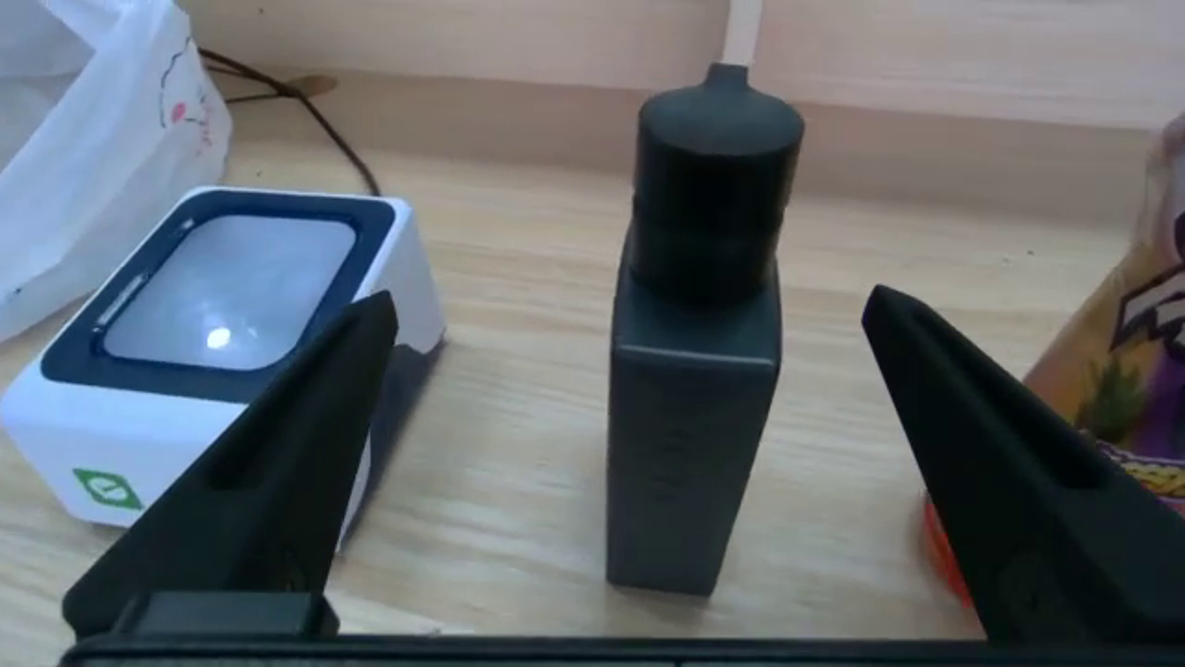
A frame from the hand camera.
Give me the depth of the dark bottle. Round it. 12cm.
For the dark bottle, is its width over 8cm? Nope.
